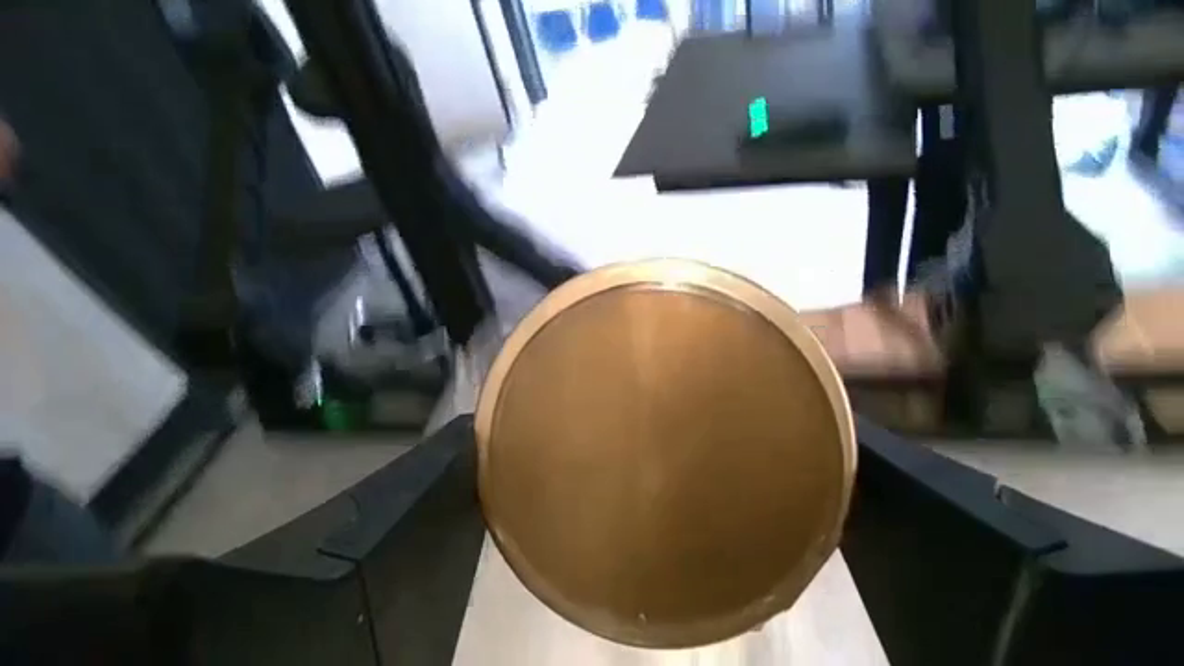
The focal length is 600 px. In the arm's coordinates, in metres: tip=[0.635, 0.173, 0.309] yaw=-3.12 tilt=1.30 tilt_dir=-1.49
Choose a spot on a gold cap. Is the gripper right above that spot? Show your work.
Gold cap: pixel (668, 454)
Spot straight below the gripper: (660, 435)
Offset right in the image ≈ 0.002 m
Offset up in the image ≈ -0.013 m
Image right, in the arm's axes = (cos(yaw), sin(yaw)) = (cos(-3.12), sin(-3.12)) = (-1.000, -0.022)
Image up, in the arm's axes = (-sin(yaw), cos(yaw)) = (0.022, -1.000)
Move = offset right * image right + offset up * image up = 0.002 * (-1.000, -0.022) + (-0.013) * (0.022, -1.000) = (-0.002, 0.013) m
New position = tip + move = (0.635, 0.173) + (-0.002, 0.013) = (0.633, 0.186) m
Distance to move = sqrt((-0.002)^2 + 0.013^2) = 0.013 m
Lined up (within 0.02 m)? 0.013 < 0.02, so yes
